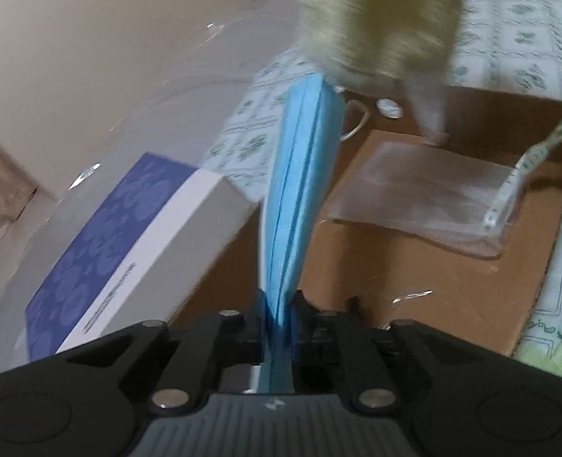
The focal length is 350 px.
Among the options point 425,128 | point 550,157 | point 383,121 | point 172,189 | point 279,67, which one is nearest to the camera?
point 550,157

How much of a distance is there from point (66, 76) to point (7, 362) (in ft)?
2.853

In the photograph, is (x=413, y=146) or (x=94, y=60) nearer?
(x=413, y=146)

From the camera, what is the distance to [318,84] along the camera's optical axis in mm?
168

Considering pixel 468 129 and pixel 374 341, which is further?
pixel 468 129

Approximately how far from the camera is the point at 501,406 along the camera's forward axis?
0.170 ft

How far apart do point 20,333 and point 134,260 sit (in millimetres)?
481

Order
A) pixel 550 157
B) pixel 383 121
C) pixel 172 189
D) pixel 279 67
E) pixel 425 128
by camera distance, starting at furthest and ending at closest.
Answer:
pixel 279 67, pixel 172 189, pixel 383 121, pixel 425 128, pixel 550 157

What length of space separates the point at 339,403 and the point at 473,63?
398mm

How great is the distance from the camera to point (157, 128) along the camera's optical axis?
29.63 inches

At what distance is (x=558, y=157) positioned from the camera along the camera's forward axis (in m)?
0.206

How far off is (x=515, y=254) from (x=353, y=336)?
182 millimetres

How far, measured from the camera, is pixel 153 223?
37.3 cm

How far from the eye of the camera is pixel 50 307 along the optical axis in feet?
1.351

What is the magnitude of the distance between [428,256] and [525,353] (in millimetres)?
102

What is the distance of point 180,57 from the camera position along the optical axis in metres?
1.157

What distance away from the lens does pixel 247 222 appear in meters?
0.280

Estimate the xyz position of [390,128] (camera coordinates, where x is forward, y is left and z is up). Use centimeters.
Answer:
(33.2, -11.0, 10.0)

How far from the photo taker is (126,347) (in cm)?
8.3

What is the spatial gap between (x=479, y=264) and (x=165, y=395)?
222 mm

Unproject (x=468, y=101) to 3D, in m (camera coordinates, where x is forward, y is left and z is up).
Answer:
(0.235, -0.148, 0.097)

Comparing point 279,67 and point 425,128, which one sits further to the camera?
point 279,67

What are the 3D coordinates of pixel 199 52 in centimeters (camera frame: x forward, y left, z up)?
(102.4, 26.5, 56.8)
